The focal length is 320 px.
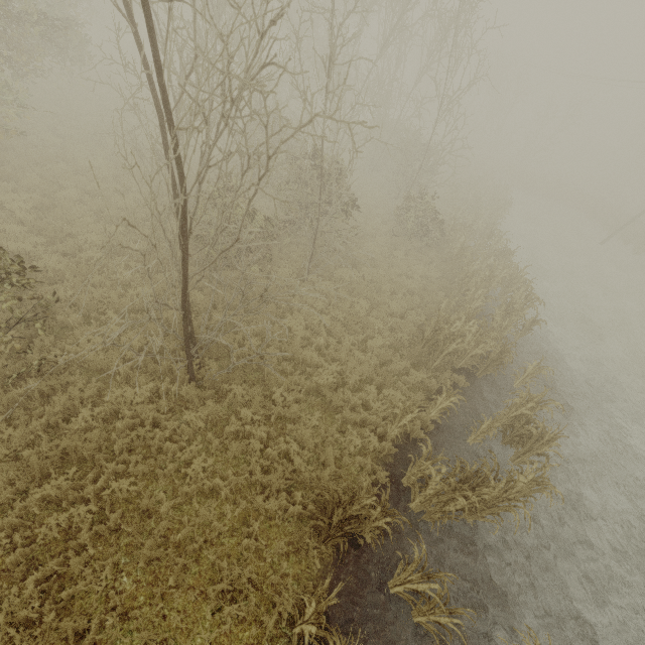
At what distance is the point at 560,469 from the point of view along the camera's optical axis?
885 cm

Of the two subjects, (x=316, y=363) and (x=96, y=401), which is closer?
(x=96, y=401)

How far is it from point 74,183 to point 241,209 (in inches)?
289

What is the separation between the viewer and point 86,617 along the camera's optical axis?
443 cm

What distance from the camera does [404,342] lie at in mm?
10422

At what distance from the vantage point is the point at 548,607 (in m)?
6.30

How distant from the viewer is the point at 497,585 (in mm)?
6328

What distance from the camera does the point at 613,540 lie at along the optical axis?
7.73m

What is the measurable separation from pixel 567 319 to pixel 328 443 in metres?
14.8

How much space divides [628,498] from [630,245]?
3268 centimetres

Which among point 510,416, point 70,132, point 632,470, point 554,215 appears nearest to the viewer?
point 510,416

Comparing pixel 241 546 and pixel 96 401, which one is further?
pixel 96 401

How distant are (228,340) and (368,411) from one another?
4.07 meters

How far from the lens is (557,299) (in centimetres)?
1720

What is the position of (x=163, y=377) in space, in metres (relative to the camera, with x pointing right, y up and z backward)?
(-3.77, -1.30, -7.66)

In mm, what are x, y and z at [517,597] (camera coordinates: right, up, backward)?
(3793, -5342, -6273)

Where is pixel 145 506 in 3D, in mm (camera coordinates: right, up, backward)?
(-3079, -3201, -5613)

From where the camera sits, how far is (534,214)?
30.1m

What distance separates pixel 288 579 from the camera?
5.46 metres

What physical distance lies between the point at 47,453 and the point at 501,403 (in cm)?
1122

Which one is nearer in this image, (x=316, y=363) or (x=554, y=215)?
(x=316, y=363)

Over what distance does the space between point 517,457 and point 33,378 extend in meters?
11.3

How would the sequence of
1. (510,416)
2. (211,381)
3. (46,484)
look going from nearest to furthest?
(46,484) → (211,381) → (510,416)
